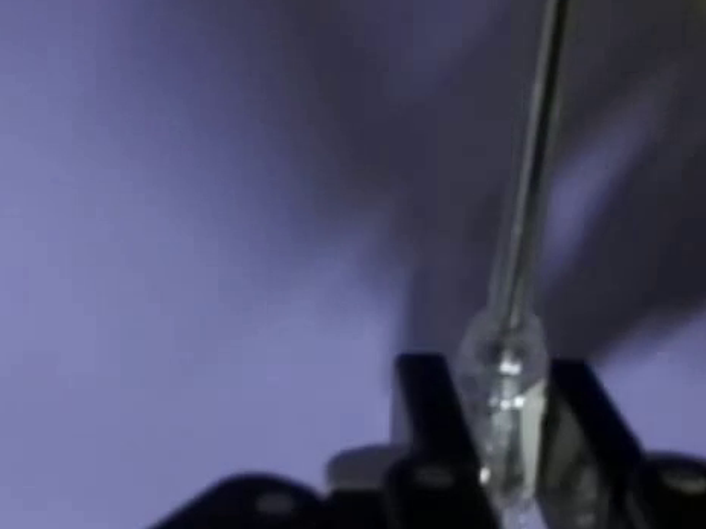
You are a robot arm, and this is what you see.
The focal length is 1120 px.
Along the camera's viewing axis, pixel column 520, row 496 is 166 millimeters out.
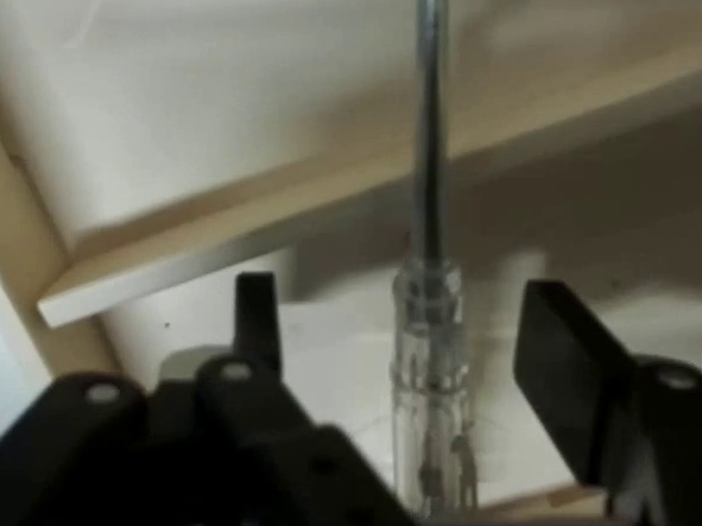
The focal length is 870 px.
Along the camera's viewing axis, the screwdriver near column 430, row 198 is 150 millimeters out.
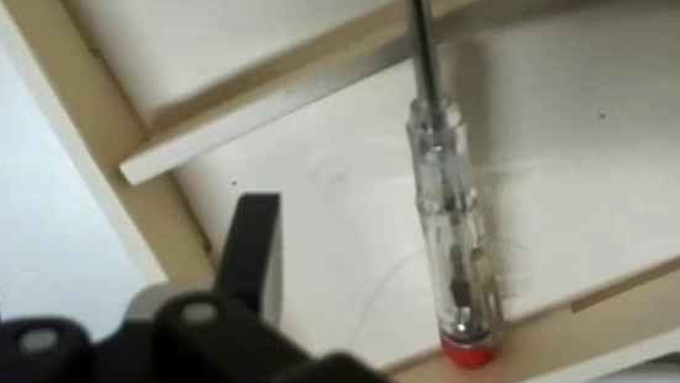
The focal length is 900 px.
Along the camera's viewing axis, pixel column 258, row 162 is 231 millimeters out.
